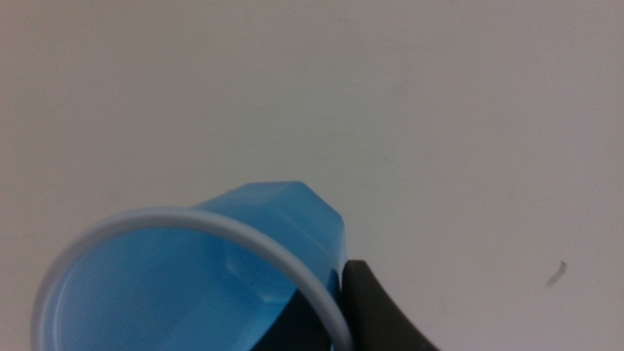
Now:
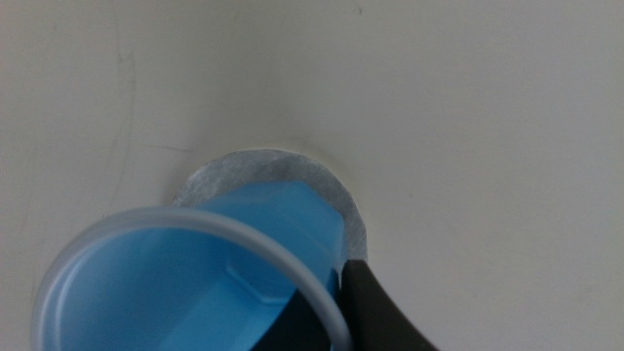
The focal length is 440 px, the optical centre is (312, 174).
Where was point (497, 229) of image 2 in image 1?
[64, 180]
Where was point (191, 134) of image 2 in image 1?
out of view
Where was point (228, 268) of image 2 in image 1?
moved
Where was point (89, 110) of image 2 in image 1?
out of view
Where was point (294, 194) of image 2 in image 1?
moved
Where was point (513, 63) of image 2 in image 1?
[25, 77]
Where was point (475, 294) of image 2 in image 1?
[69, 227]
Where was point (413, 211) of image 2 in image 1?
[9, 190]
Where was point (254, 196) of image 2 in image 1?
moved
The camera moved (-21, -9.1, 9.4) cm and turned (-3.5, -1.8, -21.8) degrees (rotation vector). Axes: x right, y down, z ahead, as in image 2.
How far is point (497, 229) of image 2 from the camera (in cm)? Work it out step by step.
Same point in image 1: (64, 180)
Lens distortion: small
Corrected for the turn = (64, 180) rotated by (3.5, 1.8, 21.8) degrees = (100, 65)
Shift in x = 100 - 497 = -397 px
Pixels from centre = 100 - 312 = -212 px
Depth = (focal length * move right - pixels from centre * move ahead) / shift = (440 * (-21) - (-212) * 9.4) / (-397) = (-9240 - (-1992.8)) / (-397) = -7247.2 / (-397) = 18.3 cm
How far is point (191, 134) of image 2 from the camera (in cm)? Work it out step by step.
Same point in image 1: out of view, so can't triangulate
Depth: about 19.0 cm
